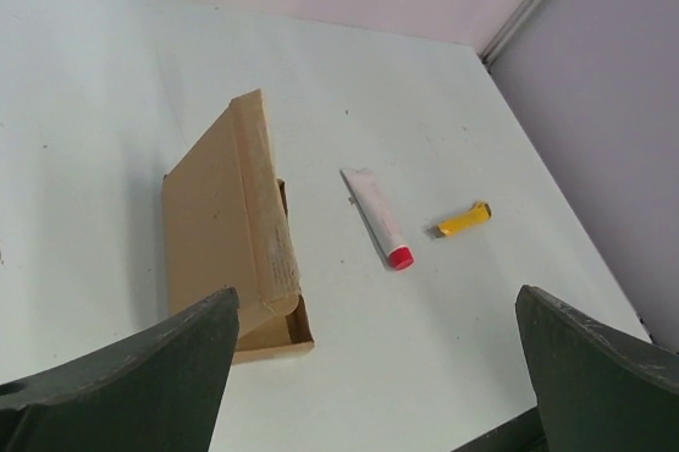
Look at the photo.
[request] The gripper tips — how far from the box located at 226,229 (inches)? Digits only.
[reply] 11
